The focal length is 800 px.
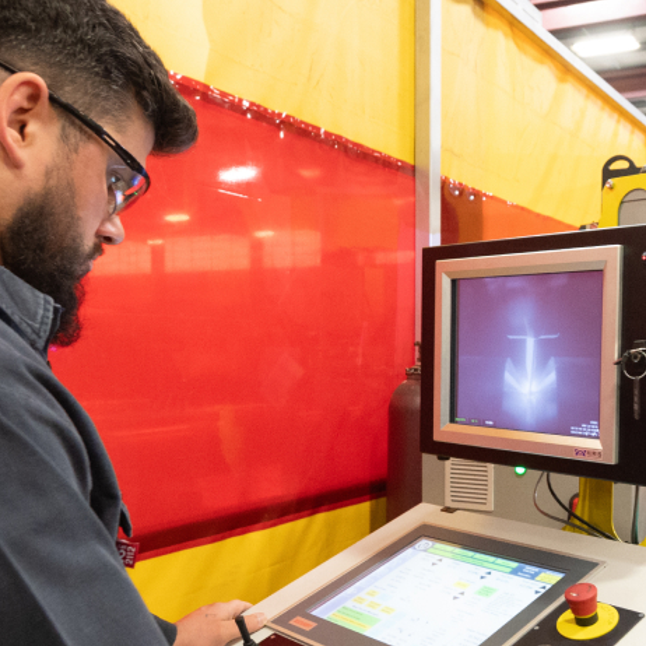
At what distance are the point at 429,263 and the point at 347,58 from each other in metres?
1.24

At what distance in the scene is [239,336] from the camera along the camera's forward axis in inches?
79.2

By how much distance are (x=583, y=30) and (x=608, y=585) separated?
20.6 ft

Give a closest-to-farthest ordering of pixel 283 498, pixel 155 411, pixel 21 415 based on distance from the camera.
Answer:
1. pixel 21 415
2. pixel 155 411
3. pixel 283 498

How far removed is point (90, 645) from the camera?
52cm

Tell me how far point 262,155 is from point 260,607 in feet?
4.09

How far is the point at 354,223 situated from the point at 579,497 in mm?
1252

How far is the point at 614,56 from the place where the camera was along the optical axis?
28.0 ft

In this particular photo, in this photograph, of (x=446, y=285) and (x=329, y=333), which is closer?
(x=446, y=285)

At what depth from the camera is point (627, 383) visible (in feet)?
3.75

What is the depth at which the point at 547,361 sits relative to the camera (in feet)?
4.08

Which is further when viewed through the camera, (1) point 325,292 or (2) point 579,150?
(2) point 579,150

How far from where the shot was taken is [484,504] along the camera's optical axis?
1.46m

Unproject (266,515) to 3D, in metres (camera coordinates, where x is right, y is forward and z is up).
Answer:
(-0.15, 2.07, -0.51)

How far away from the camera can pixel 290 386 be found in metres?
2.16

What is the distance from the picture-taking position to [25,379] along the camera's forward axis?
0.58 metres

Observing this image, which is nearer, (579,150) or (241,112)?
(241,112)

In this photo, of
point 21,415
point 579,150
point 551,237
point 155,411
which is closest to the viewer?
point 21,415

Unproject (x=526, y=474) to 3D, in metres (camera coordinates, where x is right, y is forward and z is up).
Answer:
(0.37, 1.44, -0.28)

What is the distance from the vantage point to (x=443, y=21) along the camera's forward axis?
2938mm

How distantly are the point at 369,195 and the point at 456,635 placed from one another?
1.70m

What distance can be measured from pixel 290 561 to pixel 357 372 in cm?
60

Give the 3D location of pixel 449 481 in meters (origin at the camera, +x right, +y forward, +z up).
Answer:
(0.24, 1.49, -0.30)
